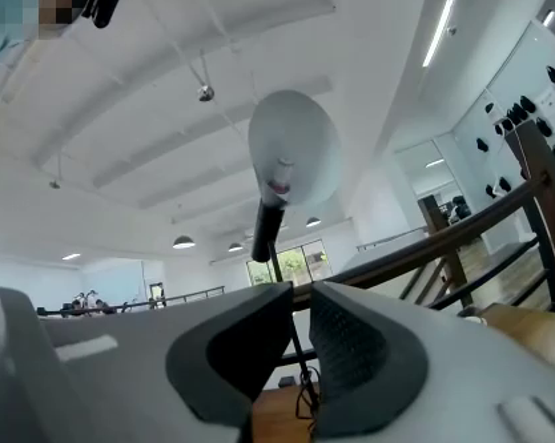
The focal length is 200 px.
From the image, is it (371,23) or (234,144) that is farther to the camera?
(234,144)

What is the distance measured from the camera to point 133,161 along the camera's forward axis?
362.8 centimetres

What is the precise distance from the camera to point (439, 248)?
0.57 meters

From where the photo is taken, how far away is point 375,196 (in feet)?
12.46

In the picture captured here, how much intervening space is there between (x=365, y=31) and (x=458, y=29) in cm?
180.4

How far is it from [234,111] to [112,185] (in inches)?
135.50

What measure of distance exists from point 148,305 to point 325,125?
7593 mm

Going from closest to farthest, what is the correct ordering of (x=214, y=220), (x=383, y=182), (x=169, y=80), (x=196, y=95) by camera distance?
(x=169, y=80) < (x=196, y=95) < (x=383, y=182) < (x=214, y=220)

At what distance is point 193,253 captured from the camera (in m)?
6.88

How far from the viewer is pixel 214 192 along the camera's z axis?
18.028 ft

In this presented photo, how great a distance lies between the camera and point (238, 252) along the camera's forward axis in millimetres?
7209

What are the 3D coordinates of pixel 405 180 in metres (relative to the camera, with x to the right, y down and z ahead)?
(2.133, -0.634, 2.932)

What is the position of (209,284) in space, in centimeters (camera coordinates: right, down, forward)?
(-221.7, 207.4, 658.2)

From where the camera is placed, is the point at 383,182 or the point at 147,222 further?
the point at 147,222

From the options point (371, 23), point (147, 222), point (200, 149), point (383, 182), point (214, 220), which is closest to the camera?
point (371, 23)

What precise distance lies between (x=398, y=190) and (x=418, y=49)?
2.36m

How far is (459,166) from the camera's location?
2687 millimetres

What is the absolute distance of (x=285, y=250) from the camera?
6.81m

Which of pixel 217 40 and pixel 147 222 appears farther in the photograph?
pixel 147 222

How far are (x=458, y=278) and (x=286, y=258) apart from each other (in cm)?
534.0

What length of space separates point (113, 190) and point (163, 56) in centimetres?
374.2

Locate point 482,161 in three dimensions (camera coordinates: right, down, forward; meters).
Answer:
(3.460, -0.865, 2.321)

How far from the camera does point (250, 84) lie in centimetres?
269.1
